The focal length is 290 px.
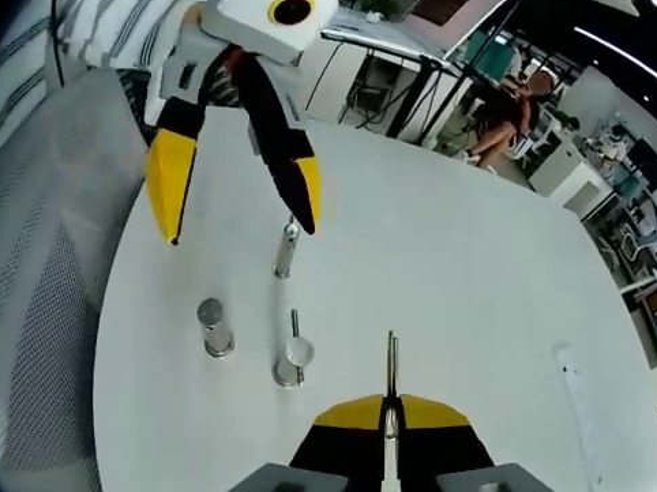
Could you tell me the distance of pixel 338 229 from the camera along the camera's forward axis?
0.341 m

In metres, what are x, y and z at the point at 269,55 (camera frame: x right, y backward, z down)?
(-0.046, -0.165, -0.131)

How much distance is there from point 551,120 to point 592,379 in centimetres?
356.6

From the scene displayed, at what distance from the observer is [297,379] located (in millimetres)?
210

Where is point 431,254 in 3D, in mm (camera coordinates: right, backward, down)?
(134, -363, 10)

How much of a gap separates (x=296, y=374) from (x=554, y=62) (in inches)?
249.48

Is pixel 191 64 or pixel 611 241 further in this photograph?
pixel 611 241

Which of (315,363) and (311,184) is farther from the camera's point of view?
(315,363)

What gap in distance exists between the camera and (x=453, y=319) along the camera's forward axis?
30.6cm

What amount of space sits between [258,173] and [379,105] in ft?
7.991

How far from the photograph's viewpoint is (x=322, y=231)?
0.333 metres

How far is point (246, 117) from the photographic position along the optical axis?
1.448ft

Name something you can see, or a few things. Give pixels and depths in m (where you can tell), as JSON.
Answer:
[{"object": "cotter pin", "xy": [391, 370]}, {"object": "plain pin", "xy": [210, 327], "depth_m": 0.170}]

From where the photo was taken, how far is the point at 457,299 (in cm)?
32.7

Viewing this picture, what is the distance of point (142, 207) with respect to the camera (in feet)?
0.924

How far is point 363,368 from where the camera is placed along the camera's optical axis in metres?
0.243

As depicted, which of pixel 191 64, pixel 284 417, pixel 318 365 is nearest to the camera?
pixel 191 64

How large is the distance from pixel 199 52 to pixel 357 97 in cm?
259.1
